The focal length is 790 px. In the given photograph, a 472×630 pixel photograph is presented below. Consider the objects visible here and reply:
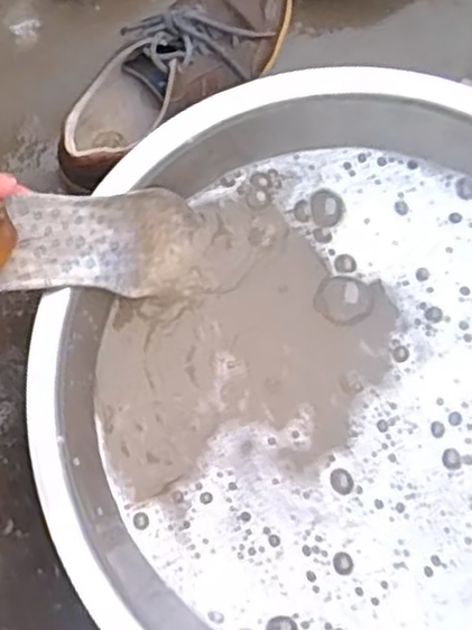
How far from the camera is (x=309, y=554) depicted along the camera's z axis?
0.624 metres

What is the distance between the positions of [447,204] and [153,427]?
29.8cm

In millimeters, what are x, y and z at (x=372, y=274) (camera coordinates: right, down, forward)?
(109, -36, 660)

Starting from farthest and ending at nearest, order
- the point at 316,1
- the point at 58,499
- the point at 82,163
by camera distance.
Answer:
1. the point at 316,1
2. the point at 82,163
3. the point at 58,499

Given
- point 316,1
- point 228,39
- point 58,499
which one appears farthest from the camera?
point 316,1

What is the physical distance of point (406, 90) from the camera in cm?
59.1

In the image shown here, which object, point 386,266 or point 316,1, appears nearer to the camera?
point 386,266

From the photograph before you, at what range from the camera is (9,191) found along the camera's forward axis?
470 mm

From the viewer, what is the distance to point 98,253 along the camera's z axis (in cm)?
55.6

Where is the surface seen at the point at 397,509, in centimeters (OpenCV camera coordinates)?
(11.7, 13.8, 63.6)

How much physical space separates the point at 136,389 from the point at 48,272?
144 millimetres

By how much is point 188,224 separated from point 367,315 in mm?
159

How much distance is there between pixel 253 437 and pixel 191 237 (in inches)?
6.37

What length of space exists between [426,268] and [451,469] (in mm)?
153

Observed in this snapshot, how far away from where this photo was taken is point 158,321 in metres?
0.639

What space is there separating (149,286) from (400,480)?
0.781ft

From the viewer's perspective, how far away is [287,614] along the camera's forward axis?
0.616m

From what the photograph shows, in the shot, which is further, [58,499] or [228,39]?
[228,39]

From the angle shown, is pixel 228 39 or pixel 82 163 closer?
pixel 82 163

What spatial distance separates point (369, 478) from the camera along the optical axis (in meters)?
0.637

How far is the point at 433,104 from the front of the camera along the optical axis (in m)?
0.595

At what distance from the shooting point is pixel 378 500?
0.635 metres

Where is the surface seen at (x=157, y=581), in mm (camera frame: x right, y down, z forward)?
(-59, 188, 614)
